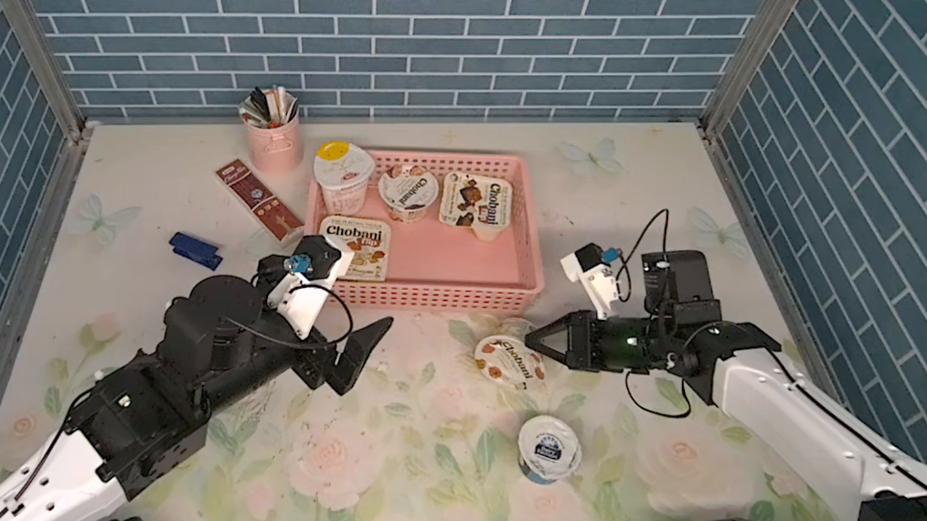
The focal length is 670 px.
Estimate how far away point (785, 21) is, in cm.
107.2
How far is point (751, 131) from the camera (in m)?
1.172
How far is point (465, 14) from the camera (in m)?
1.092
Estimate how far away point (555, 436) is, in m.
0.813
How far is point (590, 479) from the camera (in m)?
0.843
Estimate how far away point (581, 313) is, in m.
0.756
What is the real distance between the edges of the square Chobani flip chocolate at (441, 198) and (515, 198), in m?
0.117
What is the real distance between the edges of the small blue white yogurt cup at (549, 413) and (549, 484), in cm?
8.0
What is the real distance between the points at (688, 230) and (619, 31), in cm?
34.7
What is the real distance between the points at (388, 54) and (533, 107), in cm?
30.3
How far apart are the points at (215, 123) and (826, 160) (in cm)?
98.8
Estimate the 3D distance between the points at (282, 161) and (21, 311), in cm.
45.8
